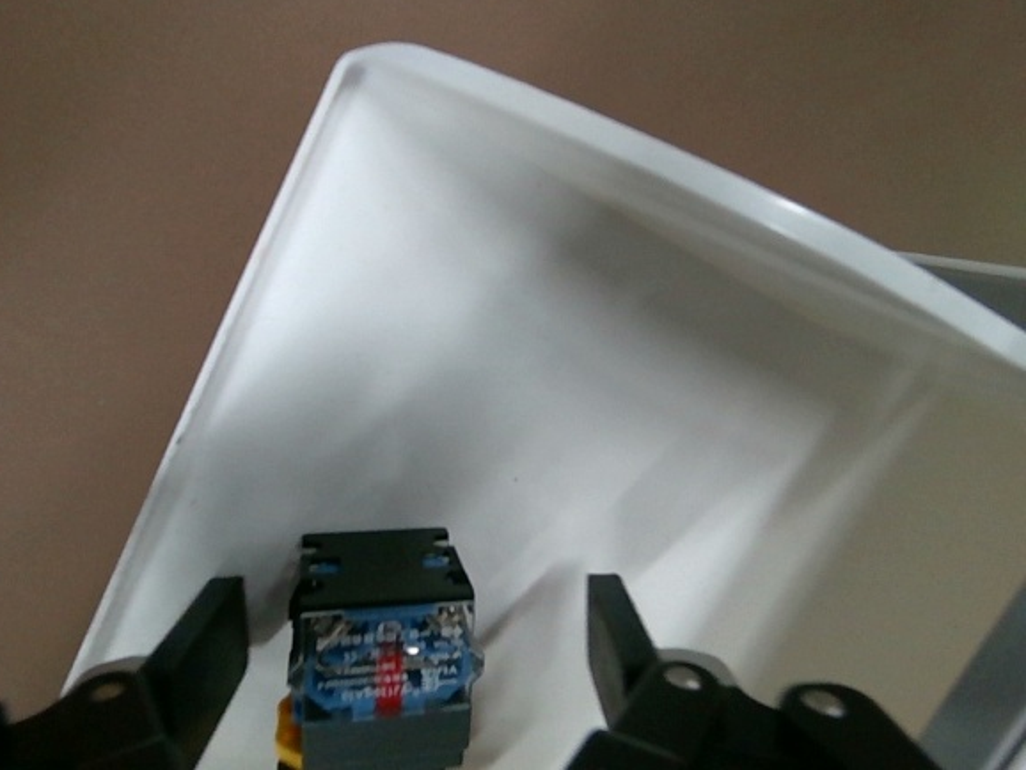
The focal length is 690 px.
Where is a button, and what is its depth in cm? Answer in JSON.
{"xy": [382, 653], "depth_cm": 13.0}
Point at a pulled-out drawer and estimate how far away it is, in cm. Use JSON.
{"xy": [476, 364], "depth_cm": 14.8}
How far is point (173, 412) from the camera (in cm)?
34.6
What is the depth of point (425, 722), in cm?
13.3
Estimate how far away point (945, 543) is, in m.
0.13
